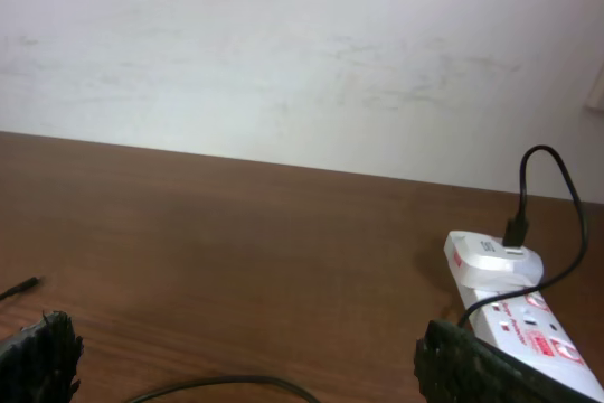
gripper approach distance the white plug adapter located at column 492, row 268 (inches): 7.7
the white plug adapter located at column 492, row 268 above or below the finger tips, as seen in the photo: above
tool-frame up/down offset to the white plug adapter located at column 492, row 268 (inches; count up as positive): -4.6
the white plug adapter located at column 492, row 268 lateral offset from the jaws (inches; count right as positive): 8.3
